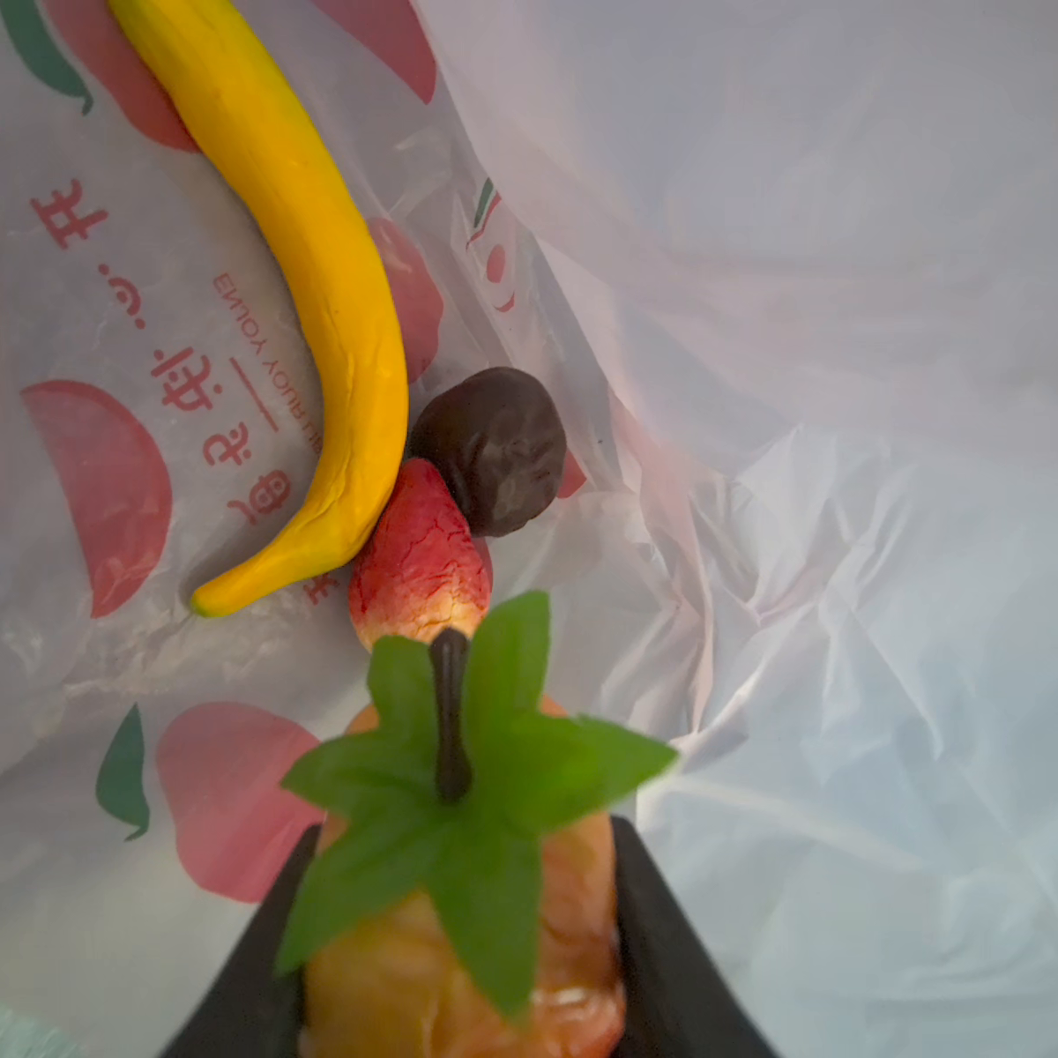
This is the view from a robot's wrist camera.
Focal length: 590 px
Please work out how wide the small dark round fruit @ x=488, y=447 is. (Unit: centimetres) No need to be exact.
6 cm

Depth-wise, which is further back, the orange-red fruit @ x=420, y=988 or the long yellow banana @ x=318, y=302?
The long yellow banana is deeper.

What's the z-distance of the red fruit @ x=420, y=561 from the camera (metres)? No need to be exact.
Close to 0.20 m.

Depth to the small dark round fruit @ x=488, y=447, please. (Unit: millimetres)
It's roughly 219 mm from the lens.

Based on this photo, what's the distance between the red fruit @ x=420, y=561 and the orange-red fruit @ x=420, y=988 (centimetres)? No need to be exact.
That's roughly 14 cm.

